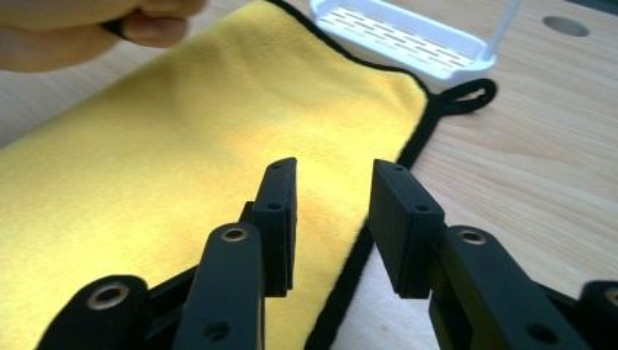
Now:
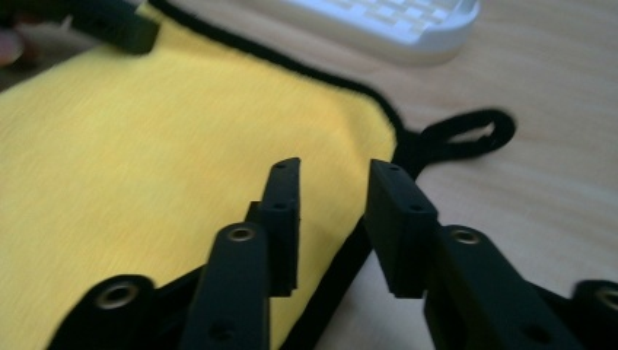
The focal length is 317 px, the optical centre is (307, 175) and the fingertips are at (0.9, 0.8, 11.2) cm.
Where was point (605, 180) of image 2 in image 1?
[591, 187]
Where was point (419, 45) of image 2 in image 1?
[449, 80]
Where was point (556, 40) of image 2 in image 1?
[552, 88]
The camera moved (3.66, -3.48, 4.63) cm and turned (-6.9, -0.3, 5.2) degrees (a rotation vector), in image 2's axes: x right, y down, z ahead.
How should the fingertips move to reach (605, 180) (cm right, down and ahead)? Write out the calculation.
Same point in image 1: (591, 187)
Lens distortion: small
Corrected for the turn = (591, 187) rotated by (6.9, 0.3, -5.2) degrees = (594, 123)
Shift in y = 123 - 180 = -57 px
Pixels from centre = 123 - 175 = -52 px
Depth = (focal length * move down - pixels from centre * move ahead) / shift = (317 * (-3.48) - (-52) * 4.63) / (-57) = (-1103.16 - (-240.76)) / (-57) = -862.4 / (-57) = 15.1 cm
Right of the camera = (x - centre x) * depth / focal length = (605 - 307) * 15.1 / 317 = 14.2 cm
Down from the camera = (y - centre y) * depth / focal length = (180 - 175) * 15.1 / 317 = 0.2 cm
From the fingertips = (right, down, depth) - fingertips = (14.2, 0.2, 15.1) - (0.9, 0.8, 11.2) = (13.3, -0.6, 3.9) cm
Would the fingertips close on that exact spot? no
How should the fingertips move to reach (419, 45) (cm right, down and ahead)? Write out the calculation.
Same point in image 1: (449, 80)
Lens distortion: small
Corrected for the turn = (449, 80) rotated by (6.9, 0.3, -5.2) degrees = (446, 23)
Shift in x = 446 - 419 = 27 px
Pixels from centre = 446 - 307 = 139 px
Depth = (focal length * move right - pixels from centre * move ahead) / shift = (317 * 3.66 - 139 * 4.63) / 27 = (1160.22 - 643.57) / 27 = 516.65 / 27 = 19.1 cm
Right of the camera = (x - centre x) * depth / focal length = (419 - 307) * 19.1 / 317 = 6.7 cm
Down from the camera = (y - centre y) * depth / focal length = (45 - 175) * 19.1 / 317 = -7.8 cm
From the fingertips = (right, down, depth) - fingertips = (6.7, -7.8, 19.1) - (0.9, 0.8, 11.2) = (5.8, -8.6, 7.9) cm
Would the fingertips close on that exact spot? no
